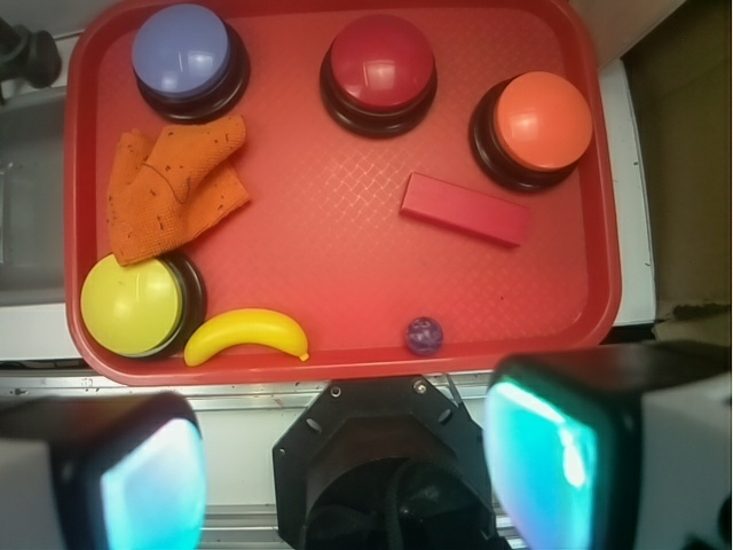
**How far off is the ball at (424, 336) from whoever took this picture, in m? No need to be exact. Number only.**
0.26

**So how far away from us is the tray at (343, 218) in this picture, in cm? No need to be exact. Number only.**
29

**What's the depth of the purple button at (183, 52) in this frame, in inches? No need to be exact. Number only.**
10

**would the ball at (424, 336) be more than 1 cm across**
Yes

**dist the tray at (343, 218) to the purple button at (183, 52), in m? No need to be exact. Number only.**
0.16

